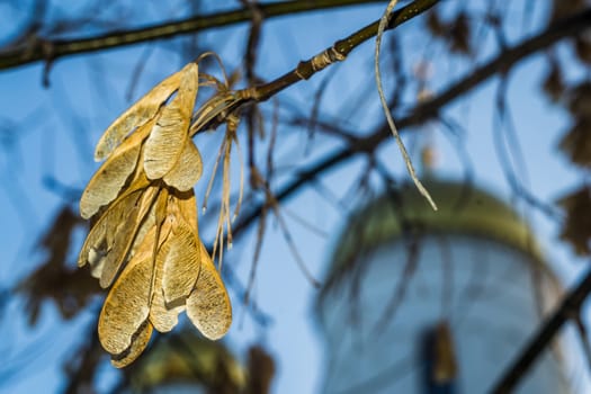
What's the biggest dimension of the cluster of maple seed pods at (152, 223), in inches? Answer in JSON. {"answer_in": 3.0}
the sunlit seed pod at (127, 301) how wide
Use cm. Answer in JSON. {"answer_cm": 1.2}
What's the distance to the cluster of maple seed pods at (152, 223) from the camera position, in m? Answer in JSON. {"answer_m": 0.353}
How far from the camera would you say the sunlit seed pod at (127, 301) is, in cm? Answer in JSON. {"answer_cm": 34.2}
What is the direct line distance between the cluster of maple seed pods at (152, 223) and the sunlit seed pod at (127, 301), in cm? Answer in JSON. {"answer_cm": 2.4}
